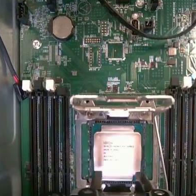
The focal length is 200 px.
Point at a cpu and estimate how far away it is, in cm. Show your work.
Pixel: (118, 154)
Edges: (117, 125), (117, 181)
Apparent span = 181 − 125 = 56 px
Actual span ≈ 5.1 cm
Depth = focal length × actual span ÷ apparent span = 200 × 5.1 ÷ 56 = 18.2 cm
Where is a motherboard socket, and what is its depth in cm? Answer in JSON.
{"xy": [79, 150], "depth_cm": 18.6}
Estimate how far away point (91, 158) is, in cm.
18.3
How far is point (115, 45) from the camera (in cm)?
18.3
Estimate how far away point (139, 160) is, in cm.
17.9
